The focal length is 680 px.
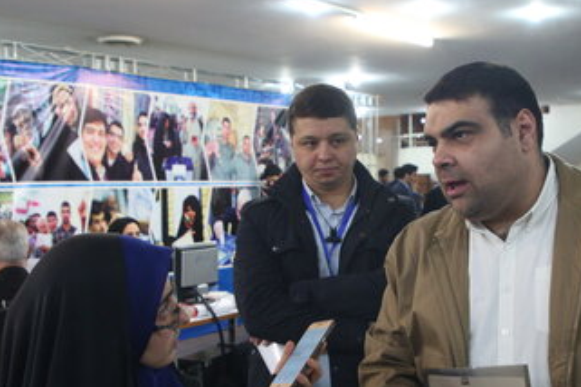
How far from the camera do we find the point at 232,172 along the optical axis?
9.63 metres

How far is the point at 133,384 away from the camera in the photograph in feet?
4.27

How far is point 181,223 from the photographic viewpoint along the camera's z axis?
9.04 meters

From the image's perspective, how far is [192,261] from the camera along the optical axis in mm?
5368

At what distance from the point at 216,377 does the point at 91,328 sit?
4.69 ft

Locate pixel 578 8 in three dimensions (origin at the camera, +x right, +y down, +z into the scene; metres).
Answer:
(3.15, -2.02, 7.35)

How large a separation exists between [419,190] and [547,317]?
837 centimetres

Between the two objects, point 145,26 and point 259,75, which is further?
point 259,75

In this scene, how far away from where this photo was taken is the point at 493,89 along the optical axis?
1507mm

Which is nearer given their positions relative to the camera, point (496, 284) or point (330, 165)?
point (496, 284)

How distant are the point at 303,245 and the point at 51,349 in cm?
102

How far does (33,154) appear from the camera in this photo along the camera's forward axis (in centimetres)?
751

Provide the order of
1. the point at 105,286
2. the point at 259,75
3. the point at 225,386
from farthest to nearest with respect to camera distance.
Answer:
the point at 259,75 > the point at 225,386 > the point at 105,286

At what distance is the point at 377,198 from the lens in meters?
2.21

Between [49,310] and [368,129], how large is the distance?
1250 cm

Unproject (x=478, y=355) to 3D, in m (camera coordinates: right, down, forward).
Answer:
(0.43, 0.37, 1.49)

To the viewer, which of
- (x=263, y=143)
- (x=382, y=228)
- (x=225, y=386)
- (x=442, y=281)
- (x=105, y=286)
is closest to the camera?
(x=105, y=286)

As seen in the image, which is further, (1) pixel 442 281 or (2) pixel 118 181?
(2) pixel 118 181

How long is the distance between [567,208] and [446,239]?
0.30 m

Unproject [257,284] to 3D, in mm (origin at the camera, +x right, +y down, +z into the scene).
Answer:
(-102, 293, 2168)

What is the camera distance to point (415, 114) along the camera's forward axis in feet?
75.2

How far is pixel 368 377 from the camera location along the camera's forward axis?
5.48 ft

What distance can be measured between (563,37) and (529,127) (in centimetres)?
824
